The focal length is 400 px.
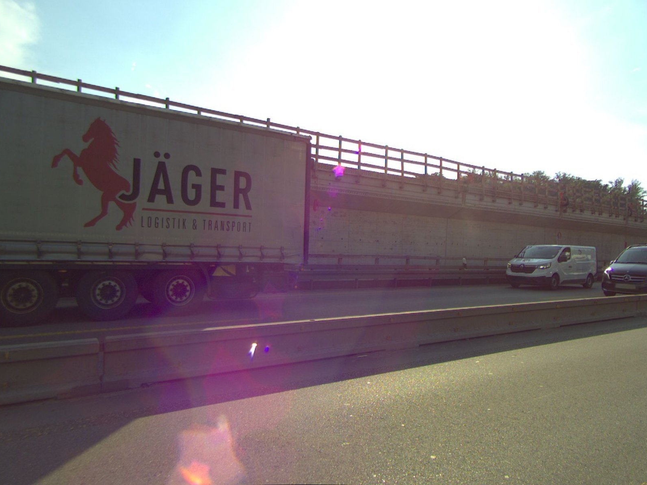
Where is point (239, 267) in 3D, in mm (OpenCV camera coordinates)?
(-1943, 561, 9100)

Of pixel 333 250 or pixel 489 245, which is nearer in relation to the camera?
pixel 333 250

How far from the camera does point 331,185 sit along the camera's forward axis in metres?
17.7

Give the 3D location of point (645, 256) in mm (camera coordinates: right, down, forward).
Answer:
(12407, 513, 15858)

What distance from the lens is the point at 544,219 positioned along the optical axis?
28.0 meters

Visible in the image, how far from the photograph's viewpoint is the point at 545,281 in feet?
56.6

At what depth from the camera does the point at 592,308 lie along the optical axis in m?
9.35

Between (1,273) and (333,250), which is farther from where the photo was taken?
(333,250)

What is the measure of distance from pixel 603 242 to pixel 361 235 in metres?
25.5

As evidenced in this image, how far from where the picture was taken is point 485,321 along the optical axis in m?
7.24

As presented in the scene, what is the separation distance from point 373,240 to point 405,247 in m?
2.22

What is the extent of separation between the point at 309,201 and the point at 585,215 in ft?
93.0

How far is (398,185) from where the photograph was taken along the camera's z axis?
19870 mm

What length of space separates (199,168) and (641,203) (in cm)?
4018

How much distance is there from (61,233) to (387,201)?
15376mm

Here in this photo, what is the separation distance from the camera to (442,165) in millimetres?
21502

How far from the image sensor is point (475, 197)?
23.1 meters

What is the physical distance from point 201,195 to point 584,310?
8713 mm

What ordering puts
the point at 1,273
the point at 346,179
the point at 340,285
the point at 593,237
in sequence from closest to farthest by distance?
1. the point at 1,273
2. the point at 340,285
3. the point at 346,179
4. the point at 593,237

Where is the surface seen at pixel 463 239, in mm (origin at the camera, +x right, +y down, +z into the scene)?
(8303, -204, 24037)

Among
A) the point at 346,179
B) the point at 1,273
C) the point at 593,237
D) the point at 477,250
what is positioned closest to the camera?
the point at 1,273

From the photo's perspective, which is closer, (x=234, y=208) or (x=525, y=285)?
(x=234, y=208)

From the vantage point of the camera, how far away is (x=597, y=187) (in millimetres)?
30993
